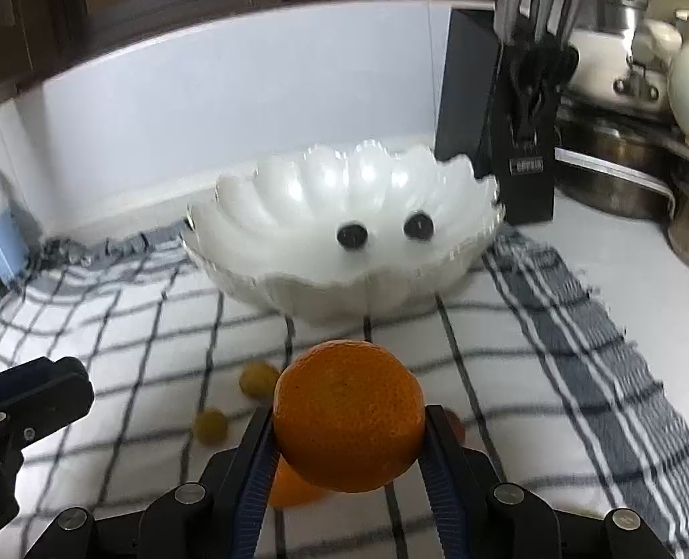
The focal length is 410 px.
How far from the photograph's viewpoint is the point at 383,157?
0.464m

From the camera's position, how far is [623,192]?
40.3 centimetres

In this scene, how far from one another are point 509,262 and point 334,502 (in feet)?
0.873

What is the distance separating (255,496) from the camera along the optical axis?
8.4 centimetres

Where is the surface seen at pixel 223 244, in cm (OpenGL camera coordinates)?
(-11.6, 3.5, -38.6)

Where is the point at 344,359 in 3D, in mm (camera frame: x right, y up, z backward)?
(0, -22, -112)

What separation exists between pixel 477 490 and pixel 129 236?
21.52 inches

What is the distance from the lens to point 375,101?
0.507 metres

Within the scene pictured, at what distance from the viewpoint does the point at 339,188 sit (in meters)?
0.470

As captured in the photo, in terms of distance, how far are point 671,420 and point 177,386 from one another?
347 mm

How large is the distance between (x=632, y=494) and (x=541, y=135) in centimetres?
34.4

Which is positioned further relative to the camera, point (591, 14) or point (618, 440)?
point (591, 14)

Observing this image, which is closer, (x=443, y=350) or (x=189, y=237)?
(x=443, y=350)

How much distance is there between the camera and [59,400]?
12.6 cm

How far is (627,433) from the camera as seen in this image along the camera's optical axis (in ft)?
0.653

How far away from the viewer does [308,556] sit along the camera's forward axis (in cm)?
17.2

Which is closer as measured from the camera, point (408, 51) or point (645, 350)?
point (645, 350)
